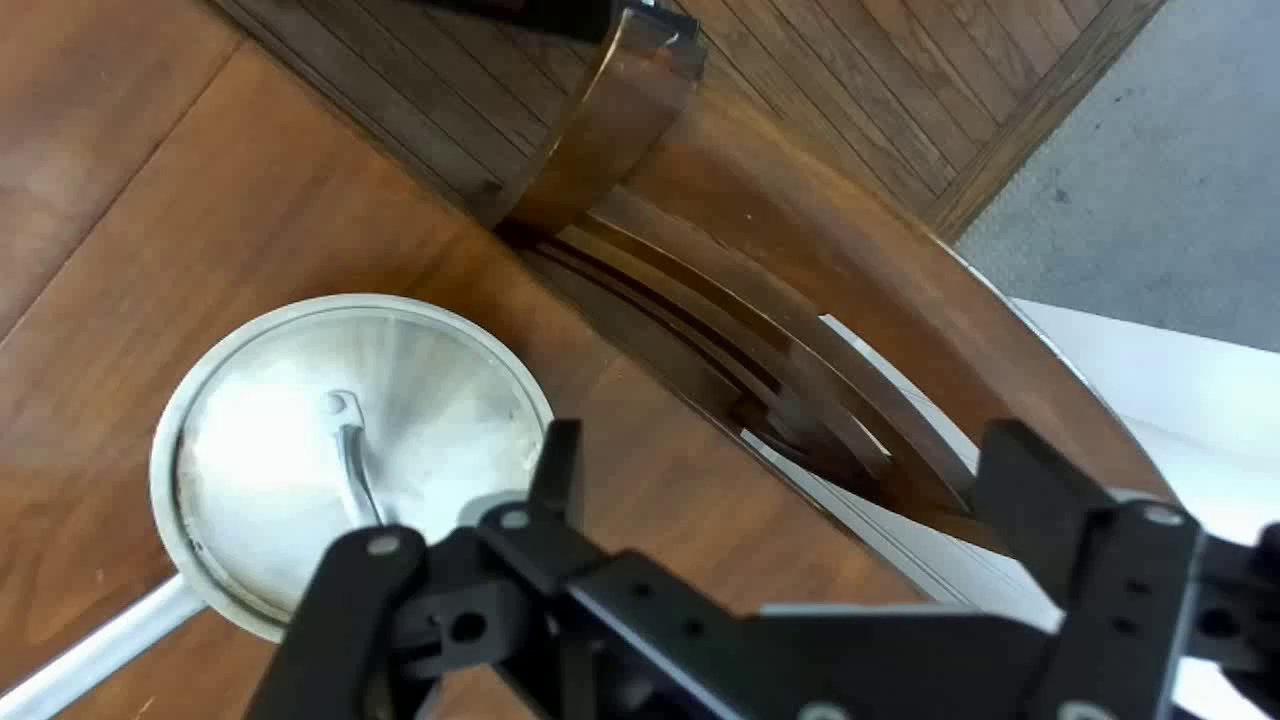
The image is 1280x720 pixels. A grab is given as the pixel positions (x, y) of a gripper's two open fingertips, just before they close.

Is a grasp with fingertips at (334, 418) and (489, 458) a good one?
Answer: No

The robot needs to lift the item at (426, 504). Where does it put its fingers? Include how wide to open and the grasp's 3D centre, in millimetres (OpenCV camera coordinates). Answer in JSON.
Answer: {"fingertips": [[332, 515], [403, 434]], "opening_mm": 54, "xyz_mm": [-136, 55, 361]}

